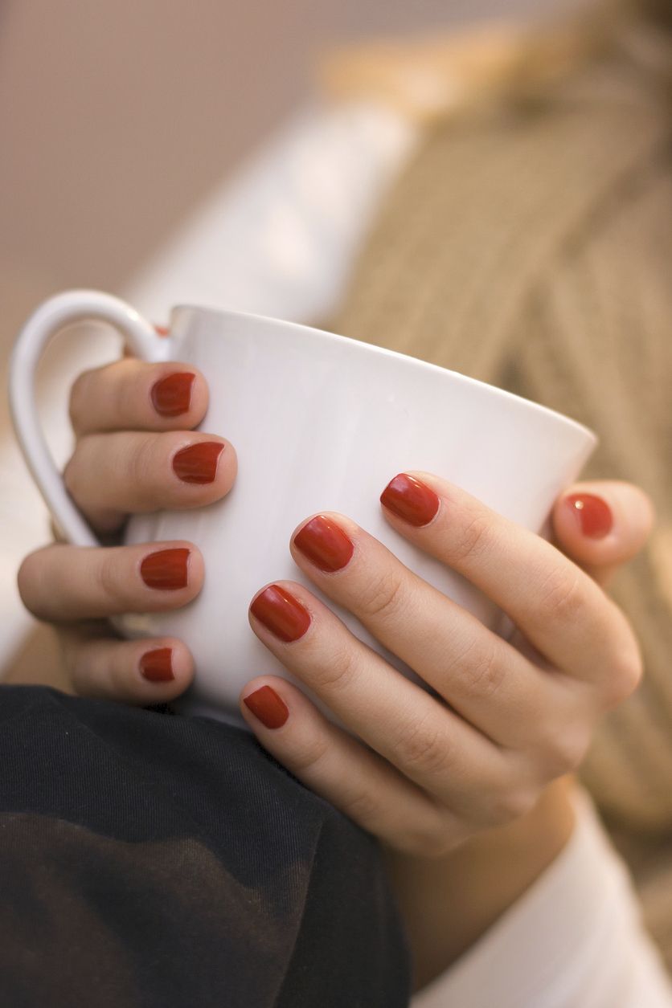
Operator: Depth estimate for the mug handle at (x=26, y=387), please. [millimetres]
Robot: 293
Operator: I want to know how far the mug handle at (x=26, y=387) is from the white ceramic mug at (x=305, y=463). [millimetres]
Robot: 76
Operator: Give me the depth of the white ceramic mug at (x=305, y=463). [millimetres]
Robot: 264
